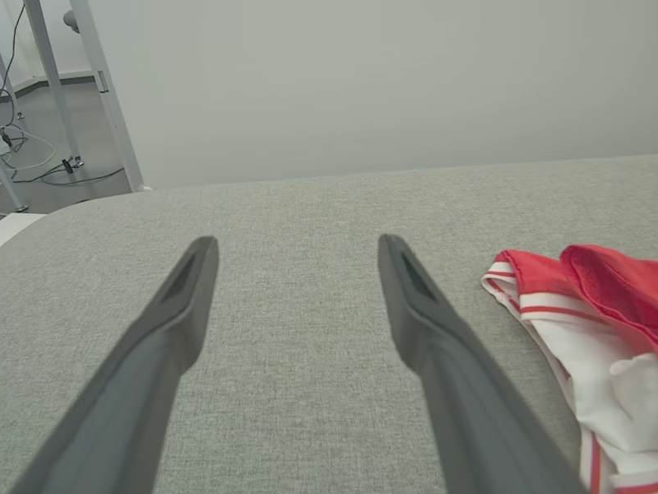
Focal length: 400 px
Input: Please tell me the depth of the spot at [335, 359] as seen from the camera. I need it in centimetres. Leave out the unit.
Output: 24.7
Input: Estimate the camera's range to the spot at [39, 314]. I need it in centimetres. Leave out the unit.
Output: 29.0
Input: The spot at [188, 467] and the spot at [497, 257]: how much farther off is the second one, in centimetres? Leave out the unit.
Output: 9.5
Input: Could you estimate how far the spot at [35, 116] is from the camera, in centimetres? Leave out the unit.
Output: 208.8
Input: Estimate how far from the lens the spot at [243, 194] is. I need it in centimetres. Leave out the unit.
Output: 43.5
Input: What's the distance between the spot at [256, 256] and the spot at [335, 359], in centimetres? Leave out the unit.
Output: 12.0
